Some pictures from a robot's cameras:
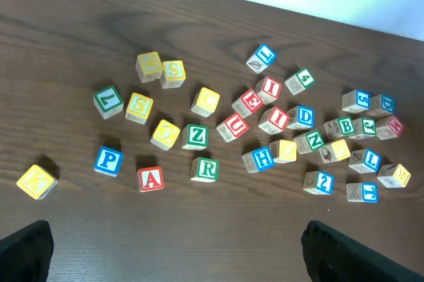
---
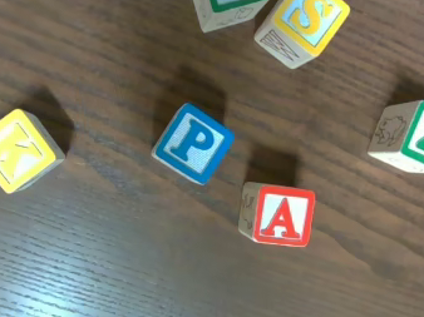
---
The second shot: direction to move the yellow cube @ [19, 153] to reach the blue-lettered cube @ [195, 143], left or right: right
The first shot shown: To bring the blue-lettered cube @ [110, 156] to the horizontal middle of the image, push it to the right.
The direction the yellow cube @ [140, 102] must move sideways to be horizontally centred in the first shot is right.
